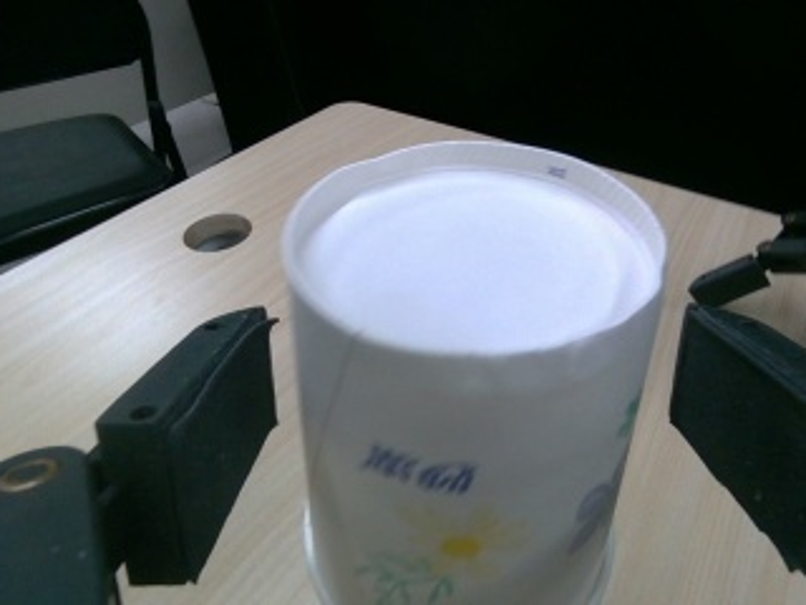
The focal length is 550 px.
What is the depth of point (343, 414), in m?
0.081
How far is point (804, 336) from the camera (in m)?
0.323
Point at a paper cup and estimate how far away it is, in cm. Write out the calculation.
Location: (474, 250)
Endpoints: (298, 373), (643, 373)
Apparent size = 643 - 298 = 345 px
Real size ≈ 5.4 cm
Depth = focal length × real size / apparent size = 550 × 5.4 / 345 = 8.6 cm
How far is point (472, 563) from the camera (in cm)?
8.9
